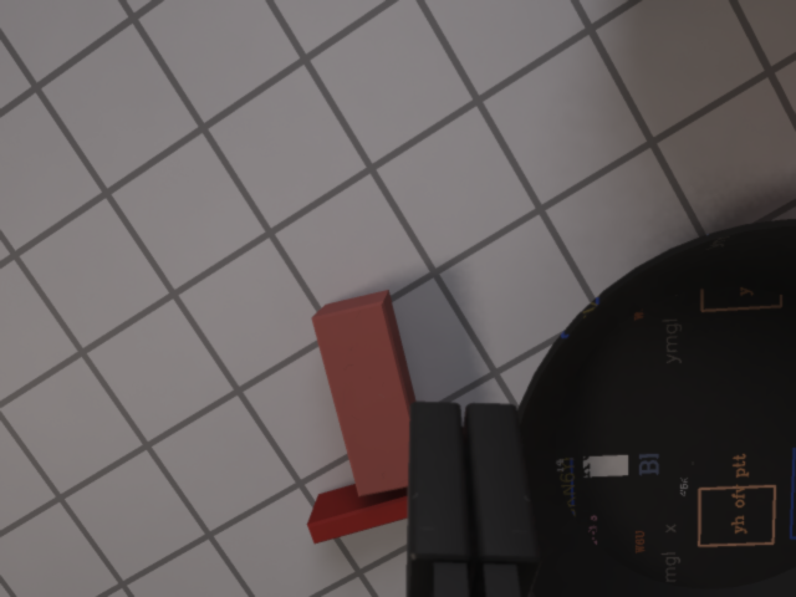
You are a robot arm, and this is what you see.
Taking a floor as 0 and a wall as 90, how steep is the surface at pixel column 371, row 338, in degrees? 0°
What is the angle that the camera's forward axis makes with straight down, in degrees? 9°
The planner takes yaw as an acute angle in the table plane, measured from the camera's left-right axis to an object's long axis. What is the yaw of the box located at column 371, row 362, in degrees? 76°
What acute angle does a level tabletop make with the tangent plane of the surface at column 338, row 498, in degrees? 90°
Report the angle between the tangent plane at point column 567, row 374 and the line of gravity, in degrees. 35°
